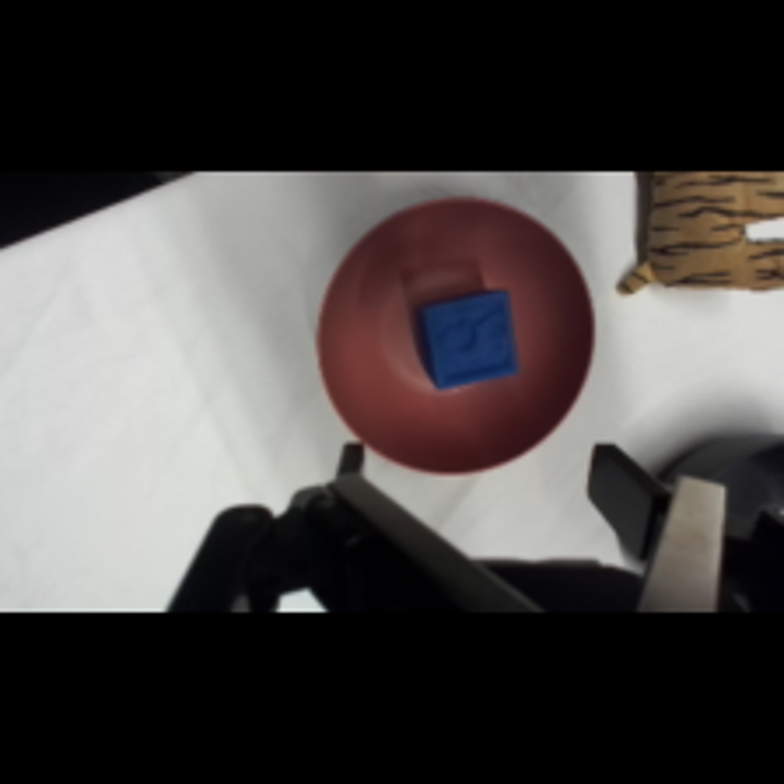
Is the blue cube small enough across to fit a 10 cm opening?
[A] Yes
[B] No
[A]
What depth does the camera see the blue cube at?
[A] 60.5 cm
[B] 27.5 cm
[B]
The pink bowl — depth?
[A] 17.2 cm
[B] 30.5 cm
[B]
